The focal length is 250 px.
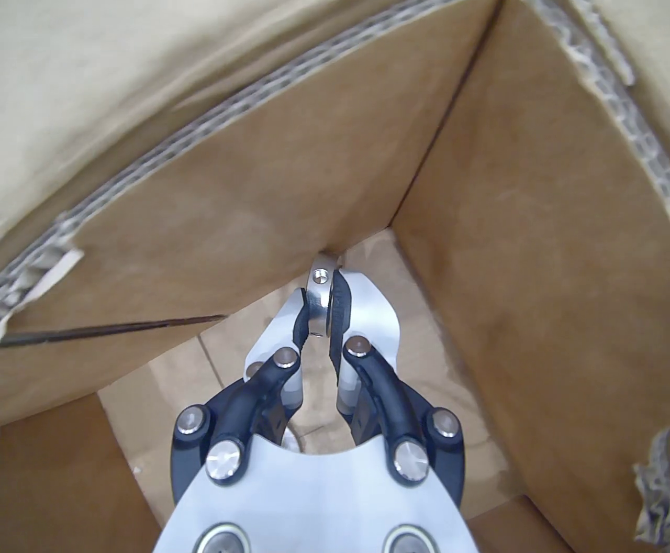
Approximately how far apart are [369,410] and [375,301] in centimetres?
4.0

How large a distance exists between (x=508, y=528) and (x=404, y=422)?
203 mm

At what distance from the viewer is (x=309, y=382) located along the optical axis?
7.74 inches

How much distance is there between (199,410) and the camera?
7.2cm

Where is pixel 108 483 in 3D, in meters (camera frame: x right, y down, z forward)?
(-0.176, 0.165, 0.186)

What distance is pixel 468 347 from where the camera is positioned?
0.550 feet

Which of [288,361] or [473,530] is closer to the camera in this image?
[288,361]

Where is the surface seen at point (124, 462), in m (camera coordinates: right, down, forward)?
(-0.177, 0.161, 0.207)

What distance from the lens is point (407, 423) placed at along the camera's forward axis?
0.210ft

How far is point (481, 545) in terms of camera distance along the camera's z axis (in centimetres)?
16.2

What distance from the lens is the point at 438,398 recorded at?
0.186 meters

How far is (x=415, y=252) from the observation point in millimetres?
178

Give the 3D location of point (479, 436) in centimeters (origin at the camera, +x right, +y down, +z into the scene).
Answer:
(10.9, 11.8, 18.1)

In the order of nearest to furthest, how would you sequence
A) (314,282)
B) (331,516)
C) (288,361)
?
(331,516), (288,361), (314,282)

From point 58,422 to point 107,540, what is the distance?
0.307 feet

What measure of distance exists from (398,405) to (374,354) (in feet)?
0.055

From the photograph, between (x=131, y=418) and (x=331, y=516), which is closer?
(x=331, y=516)

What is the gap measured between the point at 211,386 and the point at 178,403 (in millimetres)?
33

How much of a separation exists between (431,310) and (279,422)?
0.142m

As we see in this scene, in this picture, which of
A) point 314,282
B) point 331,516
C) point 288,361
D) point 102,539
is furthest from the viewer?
point 102,539

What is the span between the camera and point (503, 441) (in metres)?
0.179

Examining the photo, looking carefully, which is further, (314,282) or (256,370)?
(314,282)

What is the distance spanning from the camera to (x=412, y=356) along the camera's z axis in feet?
0.620
